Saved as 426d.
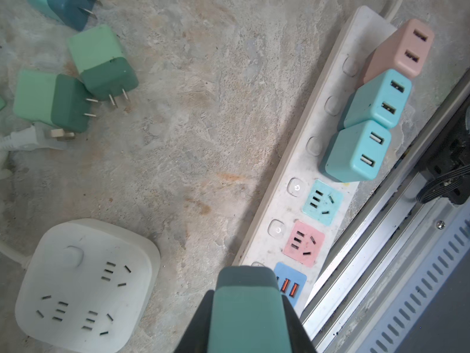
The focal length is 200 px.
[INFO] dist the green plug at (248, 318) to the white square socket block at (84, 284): 173 millimetres.
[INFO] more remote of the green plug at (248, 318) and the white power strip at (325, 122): The white power strip.
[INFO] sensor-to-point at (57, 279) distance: 168 millimetres.
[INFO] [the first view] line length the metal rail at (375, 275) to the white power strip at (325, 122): 179 millimetres.
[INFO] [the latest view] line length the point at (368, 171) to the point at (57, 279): 268 millimetres.
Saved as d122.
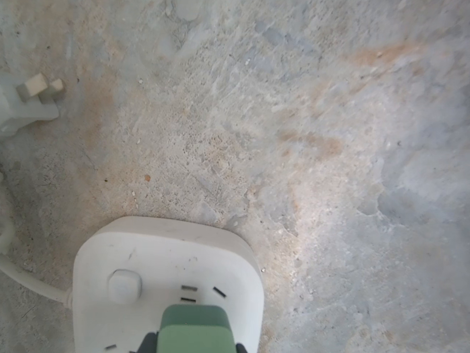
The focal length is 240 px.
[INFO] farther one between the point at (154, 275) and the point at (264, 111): The point at (264, 111).
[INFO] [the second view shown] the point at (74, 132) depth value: 126 millimetres.
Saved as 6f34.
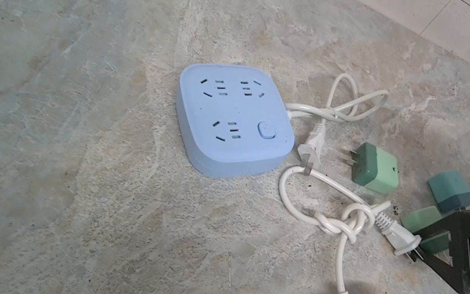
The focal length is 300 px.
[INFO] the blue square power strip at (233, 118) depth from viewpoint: 266 millimetres.
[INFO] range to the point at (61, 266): 204 millimetres.
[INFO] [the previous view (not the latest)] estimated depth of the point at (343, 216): 140 millimetres.
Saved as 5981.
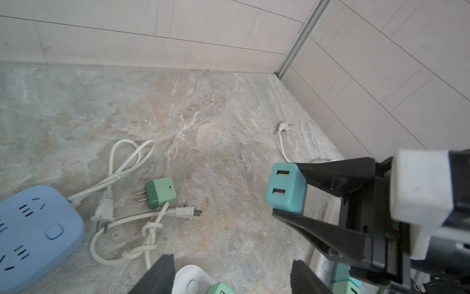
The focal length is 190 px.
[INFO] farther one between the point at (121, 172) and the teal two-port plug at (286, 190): The point at (121, 172).
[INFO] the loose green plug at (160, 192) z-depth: 330 millimetres.
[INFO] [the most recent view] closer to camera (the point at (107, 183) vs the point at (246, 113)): The point at (107, 183).
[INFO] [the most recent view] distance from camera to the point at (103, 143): 368 millimetres.
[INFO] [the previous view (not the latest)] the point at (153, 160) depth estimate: 258 millimetres.
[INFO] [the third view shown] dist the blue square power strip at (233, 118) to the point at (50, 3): 190 millimetres.
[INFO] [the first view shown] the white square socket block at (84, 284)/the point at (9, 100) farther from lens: The point at (9, 100).
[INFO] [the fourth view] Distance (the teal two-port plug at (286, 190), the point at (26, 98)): 487 millimetres.
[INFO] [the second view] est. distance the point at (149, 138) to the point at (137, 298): 78 millimetres.
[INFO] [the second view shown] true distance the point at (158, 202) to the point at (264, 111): 72 millimetres.
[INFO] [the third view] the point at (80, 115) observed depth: 259 millimetres.
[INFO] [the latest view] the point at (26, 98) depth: 358 millimetres.
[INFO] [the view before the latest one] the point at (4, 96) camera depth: 248 millimetres.
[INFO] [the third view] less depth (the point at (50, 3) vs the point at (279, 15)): The point at (50, 3).
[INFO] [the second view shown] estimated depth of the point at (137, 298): 108 millimetres.
